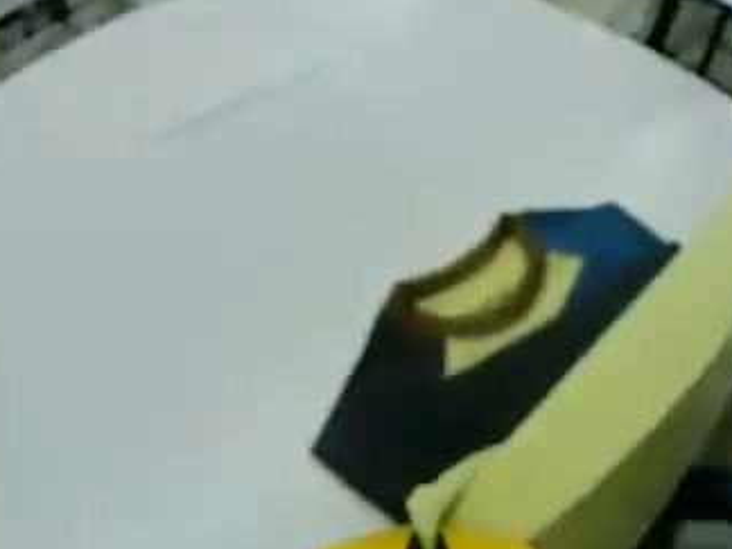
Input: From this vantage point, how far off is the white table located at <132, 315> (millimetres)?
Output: 347 millimetres, roughly.
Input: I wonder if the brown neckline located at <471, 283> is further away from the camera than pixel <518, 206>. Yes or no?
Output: no
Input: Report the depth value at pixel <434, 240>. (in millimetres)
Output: It's 379 millimetres away.
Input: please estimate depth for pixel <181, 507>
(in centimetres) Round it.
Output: Its depth is about 25 centimetres.
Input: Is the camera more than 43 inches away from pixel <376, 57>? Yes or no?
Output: no
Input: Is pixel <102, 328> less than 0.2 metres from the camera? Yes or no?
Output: no
